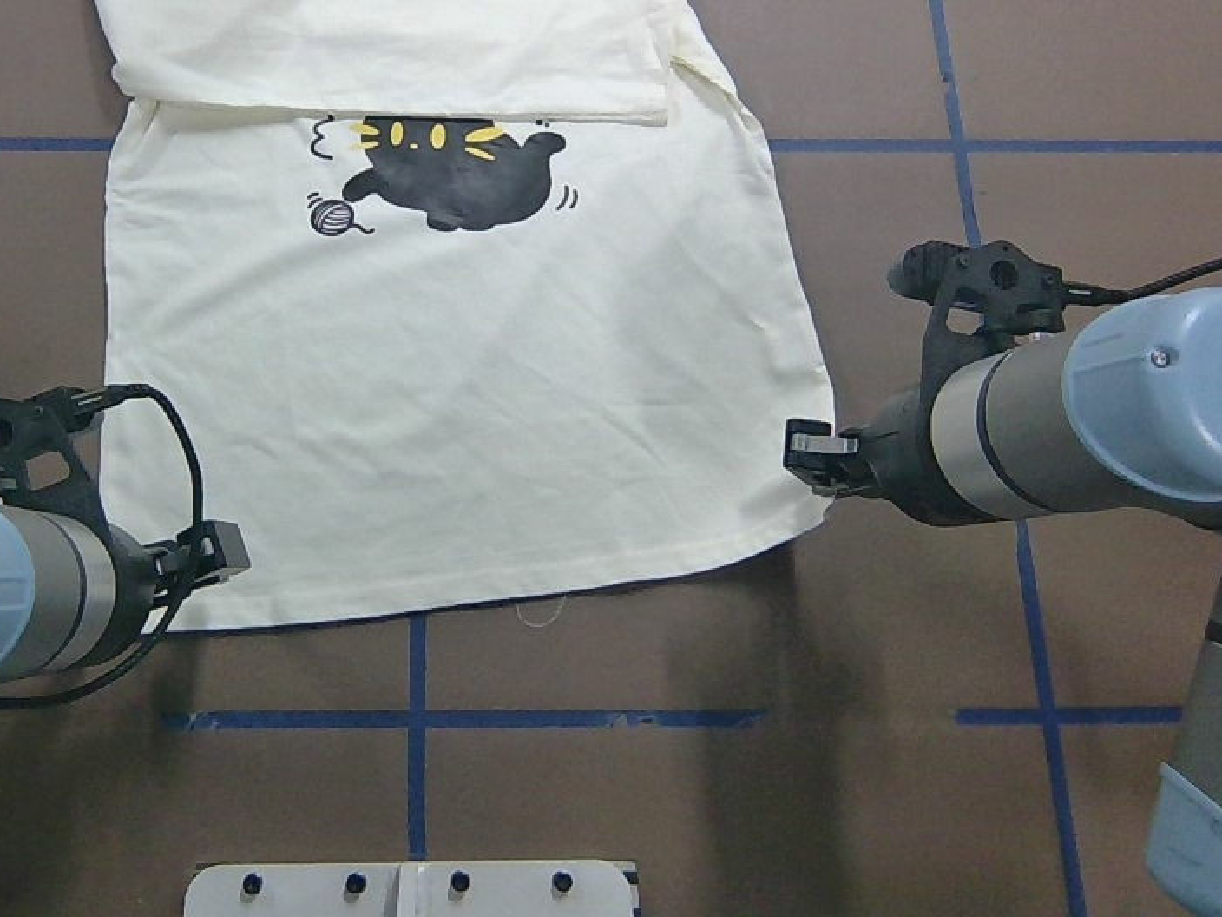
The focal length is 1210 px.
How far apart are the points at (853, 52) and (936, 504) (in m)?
0.458
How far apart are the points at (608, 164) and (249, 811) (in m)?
0.496
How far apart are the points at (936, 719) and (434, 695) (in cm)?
31.4
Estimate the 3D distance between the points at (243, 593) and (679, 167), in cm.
42.8
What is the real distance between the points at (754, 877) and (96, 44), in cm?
72.8
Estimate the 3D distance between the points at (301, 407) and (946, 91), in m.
0.540
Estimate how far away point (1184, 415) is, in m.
0.421
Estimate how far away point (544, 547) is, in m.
0.792
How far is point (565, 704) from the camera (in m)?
0.764
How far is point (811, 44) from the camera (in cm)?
93.5
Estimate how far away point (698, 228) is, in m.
0.876
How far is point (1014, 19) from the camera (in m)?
0.941
